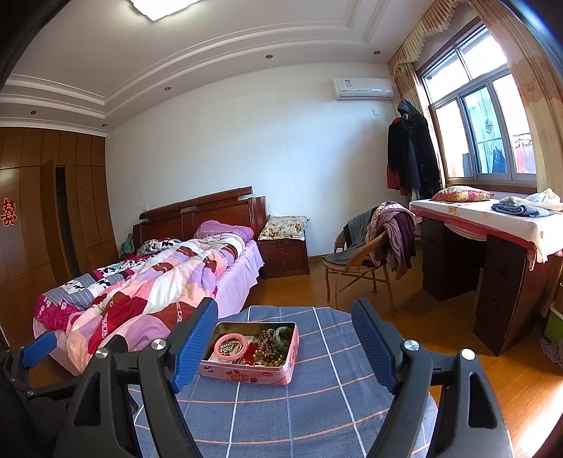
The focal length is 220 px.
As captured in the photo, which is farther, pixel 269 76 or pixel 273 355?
pixel 269 76

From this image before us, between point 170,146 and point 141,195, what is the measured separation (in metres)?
0.853

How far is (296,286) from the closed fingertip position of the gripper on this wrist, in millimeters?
2037

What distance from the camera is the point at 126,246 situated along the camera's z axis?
102.48 inches

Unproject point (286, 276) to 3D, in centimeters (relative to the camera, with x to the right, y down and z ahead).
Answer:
(2.5, 37.2, 237.9)

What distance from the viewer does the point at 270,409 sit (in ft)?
0.897

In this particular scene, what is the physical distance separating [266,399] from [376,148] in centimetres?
280.5

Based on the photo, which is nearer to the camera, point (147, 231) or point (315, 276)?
point (315, 276)

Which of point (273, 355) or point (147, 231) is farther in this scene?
point (147, 231)

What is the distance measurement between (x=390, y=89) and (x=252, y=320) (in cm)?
305.1

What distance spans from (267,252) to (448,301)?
182.6cm

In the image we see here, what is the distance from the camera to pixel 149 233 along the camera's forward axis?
8.427 ft

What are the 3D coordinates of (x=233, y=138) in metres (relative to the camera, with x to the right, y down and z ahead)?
(-0.642, -1.317, 2.477)

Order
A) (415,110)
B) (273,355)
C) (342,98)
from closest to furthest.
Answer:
(273,355) < (415,110) < (342,98)

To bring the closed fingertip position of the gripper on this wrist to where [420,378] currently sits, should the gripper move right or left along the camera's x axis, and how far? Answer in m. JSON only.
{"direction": "right", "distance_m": 0.049}

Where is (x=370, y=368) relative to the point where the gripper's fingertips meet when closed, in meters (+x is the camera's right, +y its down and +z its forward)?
(0.153, 0.188, 0.187)

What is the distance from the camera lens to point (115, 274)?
121.8 centimetres

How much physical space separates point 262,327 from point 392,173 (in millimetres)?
2249

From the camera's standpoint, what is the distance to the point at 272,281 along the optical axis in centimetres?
231.4

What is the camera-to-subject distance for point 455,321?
1.033m

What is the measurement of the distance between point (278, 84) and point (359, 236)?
225.5cm

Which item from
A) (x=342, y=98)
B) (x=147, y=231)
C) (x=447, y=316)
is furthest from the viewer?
(x=147, y=231)

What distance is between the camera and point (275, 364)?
0.374 metres

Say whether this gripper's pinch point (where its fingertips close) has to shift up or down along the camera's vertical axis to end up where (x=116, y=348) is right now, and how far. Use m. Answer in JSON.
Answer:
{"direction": "down", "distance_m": 0.037}

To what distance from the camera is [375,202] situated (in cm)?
250.4

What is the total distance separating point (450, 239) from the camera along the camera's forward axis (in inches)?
46.43

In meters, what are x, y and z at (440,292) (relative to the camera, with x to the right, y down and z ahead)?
(1.173, 0.370, 1.279)
